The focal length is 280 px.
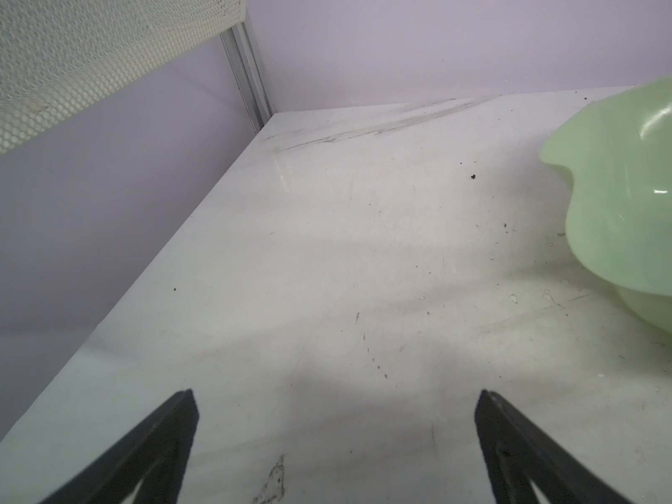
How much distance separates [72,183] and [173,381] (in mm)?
196

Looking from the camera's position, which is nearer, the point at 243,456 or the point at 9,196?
the point at 243,456

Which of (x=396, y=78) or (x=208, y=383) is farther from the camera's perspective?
(x=396, y=78)

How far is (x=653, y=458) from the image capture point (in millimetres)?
117

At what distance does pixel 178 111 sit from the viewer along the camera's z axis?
34.2 cm

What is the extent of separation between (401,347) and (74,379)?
223 mm

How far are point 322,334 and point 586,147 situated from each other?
0.200 meters

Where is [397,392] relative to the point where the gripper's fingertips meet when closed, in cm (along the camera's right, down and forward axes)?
(3.2, 2.1, 5.8)

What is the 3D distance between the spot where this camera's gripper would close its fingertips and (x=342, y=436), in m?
0.063

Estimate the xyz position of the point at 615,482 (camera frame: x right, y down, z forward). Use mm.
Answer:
(114, 87, 115)

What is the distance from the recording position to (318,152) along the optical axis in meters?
0.339

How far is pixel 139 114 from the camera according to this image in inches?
11.79

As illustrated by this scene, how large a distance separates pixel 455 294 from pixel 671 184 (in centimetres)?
16.1

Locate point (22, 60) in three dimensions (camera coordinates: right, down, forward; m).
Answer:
(-0.129, -0.074, 0.117)

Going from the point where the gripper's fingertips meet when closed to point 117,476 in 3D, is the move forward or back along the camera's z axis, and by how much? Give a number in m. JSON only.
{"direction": "back", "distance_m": 0.031}

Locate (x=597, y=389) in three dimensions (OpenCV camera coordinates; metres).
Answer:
(0.126, 0.062, 0.135)

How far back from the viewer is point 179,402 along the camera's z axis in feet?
0.286

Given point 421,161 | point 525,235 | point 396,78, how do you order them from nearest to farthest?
1. point 525,235
2. point 421,161
3. point 396,78

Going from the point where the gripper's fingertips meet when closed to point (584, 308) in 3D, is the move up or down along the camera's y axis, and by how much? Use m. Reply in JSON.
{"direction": "up", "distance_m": 0.019}

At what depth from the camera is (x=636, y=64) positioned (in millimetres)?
316

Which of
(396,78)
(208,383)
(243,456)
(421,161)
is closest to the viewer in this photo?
(243,456)

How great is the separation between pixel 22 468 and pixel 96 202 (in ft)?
0.640

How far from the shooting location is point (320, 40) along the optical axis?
39.2 cm

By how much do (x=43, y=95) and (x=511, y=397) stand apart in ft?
0.837

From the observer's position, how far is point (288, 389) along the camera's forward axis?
0.544 ft

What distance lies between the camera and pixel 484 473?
0.410 feet

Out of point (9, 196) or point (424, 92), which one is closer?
point (9, 196)
